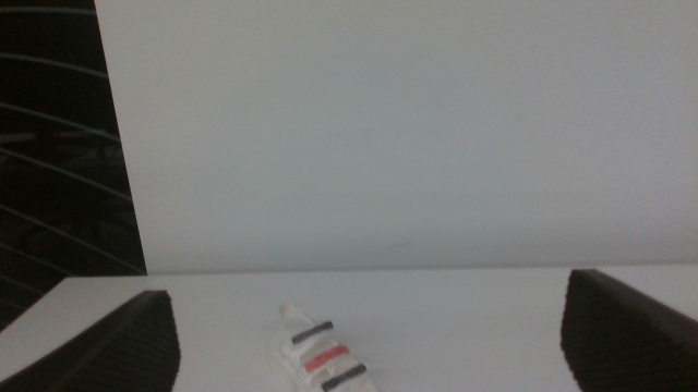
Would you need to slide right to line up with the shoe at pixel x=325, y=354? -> nope
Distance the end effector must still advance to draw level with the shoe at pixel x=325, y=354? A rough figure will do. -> 0.21 m
